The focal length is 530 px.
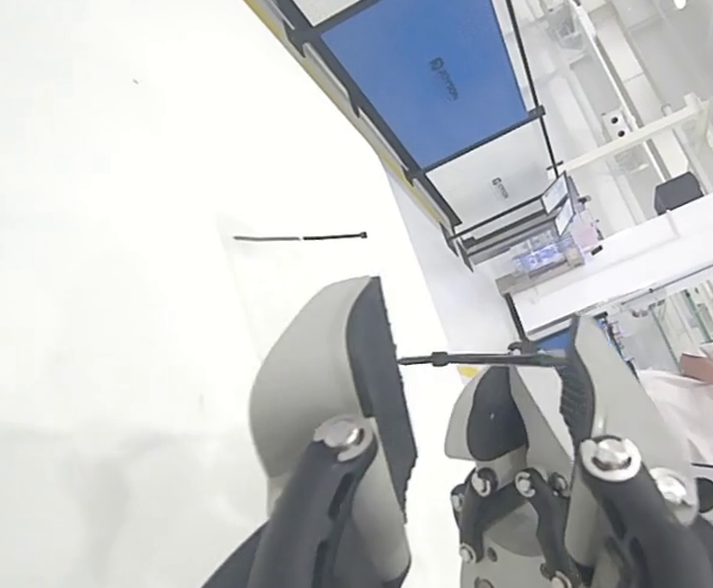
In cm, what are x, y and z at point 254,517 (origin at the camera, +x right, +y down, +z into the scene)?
(-4.1, 9.9, 25.1)

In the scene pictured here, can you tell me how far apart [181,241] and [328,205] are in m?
0.214

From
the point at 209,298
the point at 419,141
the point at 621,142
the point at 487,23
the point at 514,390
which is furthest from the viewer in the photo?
the point at 621,142

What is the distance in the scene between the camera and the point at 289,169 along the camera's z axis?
44.6 cm

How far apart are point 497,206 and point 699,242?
1.289 metres

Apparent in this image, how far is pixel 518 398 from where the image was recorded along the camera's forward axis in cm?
17.9

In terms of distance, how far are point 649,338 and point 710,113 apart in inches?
83.16

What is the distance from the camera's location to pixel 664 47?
439.9 centimetres

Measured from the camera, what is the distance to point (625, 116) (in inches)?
170.54

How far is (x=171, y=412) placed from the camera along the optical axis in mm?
239

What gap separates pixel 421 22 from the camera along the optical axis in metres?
2.120

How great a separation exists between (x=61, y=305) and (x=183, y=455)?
0.071m

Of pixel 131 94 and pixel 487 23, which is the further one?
pixel 487 23

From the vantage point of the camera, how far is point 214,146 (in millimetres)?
356

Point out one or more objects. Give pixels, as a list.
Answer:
- black zip tie (446, 360)

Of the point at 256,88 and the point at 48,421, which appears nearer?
the point at 48,421

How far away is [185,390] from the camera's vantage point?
25.0 cm

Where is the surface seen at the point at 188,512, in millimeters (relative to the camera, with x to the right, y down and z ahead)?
(-60, 84, 223)
